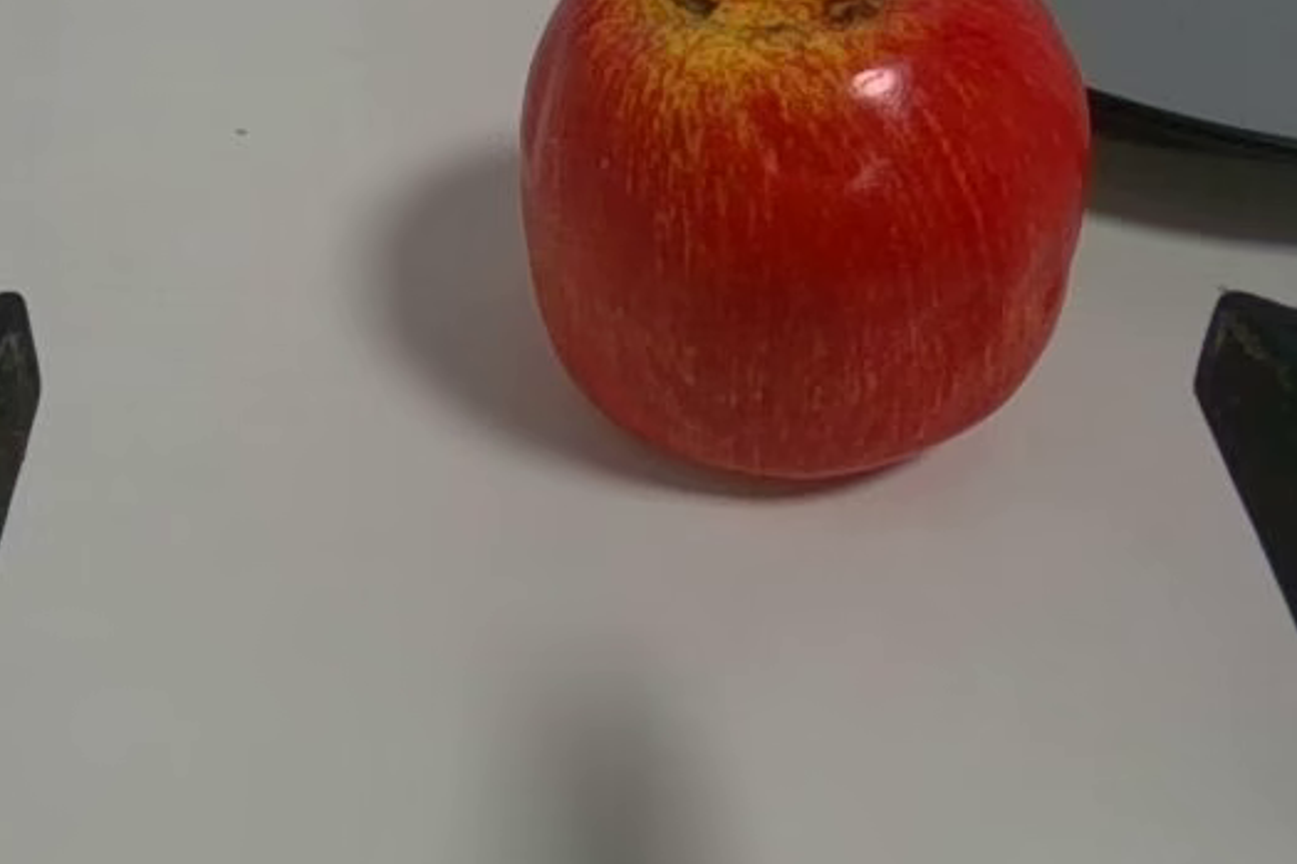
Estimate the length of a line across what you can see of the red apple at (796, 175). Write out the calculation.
Real size ≈ 7.2 cm
Edge pixels: (523, 175), (1087, 175)
Size in the image = 1087 - 523 = 564 px
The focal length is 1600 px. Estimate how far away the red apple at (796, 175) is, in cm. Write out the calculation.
Depth = focal length · real size / size in the image = 1600 · 7.2 / 564 = 20.4 cm
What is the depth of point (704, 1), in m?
0.20
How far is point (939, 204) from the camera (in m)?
0.19
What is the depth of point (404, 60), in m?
0.30
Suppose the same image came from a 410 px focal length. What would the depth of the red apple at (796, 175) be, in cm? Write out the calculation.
Depth = focal length · real size / size in the image = 410 · 7.2 / 564 = 5.2 cm
